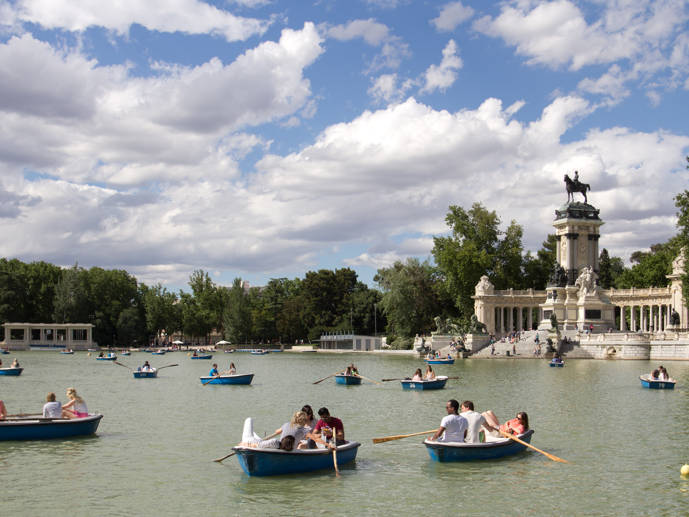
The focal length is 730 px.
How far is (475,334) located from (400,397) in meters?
40.0

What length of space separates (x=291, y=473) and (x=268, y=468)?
49cm

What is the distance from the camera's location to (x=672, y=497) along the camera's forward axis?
42.0 ft

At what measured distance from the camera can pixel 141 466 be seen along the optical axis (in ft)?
50.2

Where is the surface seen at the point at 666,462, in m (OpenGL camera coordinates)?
(6.89, -4.35, -15.73)

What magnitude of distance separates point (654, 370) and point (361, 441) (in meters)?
22.7

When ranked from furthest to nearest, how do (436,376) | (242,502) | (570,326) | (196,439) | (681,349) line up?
(570,326), (681,349), (436,376), (196,439), (242,502)

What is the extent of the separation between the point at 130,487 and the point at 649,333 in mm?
51083

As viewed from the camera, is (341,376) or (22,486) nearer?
(22,486)

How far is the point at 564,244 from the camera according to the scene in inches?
2827

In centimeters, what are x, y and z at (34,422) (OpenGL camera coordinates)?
(-748, -395, -1752)

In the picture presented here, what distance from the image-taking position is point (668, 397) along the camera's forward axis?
91.9 ft

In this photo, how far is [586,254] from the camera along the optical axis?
71.0m

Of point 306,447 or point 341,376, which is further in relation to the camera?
point 341,376

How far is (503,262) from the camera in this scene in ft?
261

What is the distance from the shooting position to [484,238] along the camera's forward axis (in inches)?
3128

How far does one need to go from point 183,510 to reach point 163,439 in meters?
7.03

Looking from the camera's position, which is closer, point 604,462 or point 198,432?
point 604,462

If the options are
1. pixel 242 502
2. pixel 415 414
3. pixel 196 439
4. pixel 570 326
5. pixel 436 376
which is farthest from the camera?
pixel 570 326

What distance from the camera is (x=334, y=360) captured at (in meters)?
67.2

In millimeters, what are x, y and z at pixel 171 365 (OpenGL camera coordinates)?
(-10639, -6577, -44645)

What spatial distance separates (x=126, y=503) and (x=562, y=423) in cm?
1331

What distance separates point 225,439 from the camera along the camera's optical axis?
61.1 feet
